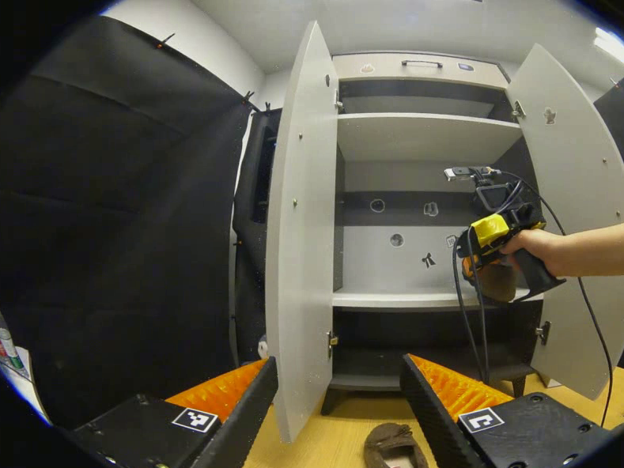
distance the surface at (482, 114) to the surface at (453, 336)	778 millimetres
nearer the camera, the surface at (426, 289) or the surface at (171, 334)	The surface at (426, 289)
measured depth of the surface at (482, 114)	574 millimetres
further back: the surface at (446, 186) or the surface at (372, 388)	The surface at (446, 186)
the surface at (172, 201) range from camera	852 millimetres
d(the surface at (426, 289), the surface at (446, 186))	372 millimetres
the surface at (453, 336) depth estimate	571 millimetres
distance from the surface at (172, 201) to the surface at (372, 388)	922 millimetres
